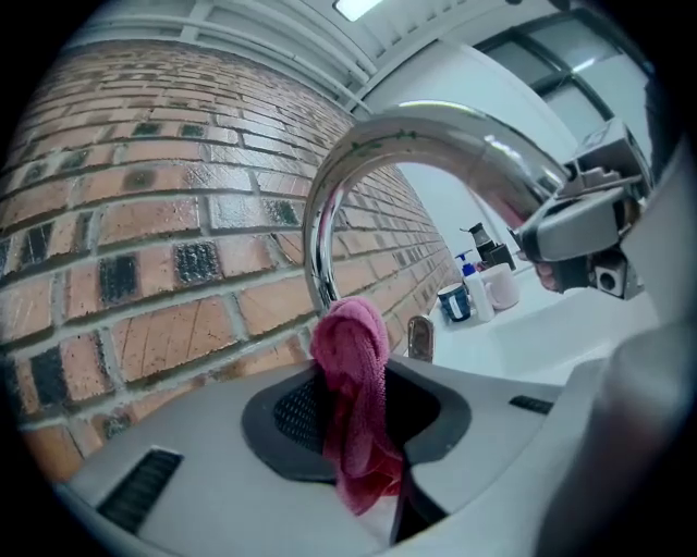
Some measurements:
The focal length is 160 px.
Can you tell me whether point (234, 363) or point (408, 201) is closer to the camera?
point (234, 363)

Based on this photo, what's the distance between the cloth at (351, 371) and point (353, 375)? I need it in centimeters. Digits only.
0.3

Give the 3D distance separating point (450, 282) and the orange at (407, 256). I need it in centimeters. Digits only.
Not in the image

